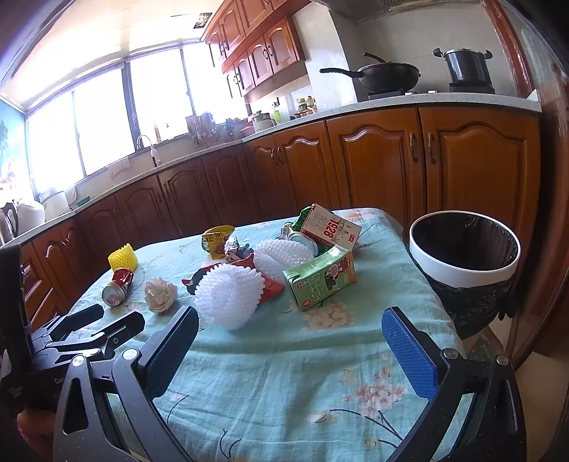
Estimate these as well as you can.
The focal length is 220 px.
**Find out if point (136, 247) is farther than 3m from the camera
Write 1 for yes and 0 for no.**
0

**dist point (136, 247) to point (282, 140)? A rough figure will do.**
roughly 1.2m

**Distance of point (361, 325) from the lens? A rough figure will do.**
roughly 0.2m

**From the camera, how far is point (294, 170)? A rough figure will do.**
roughly 1.3m

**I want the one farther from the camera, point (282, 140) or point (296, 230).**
point (282, 140)

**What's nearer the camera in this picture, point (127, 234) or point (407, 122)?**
point (407, 122)

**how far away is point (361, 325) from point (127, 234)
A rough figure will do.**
roughly 1.6m

